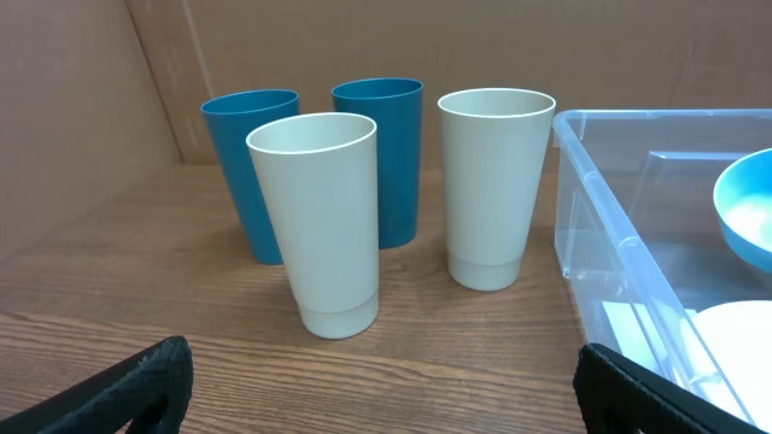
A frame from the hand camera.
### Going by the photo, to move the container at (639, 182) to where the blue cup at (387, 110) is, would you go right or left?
left

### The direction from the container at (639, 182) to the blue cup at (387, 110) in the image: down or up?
up

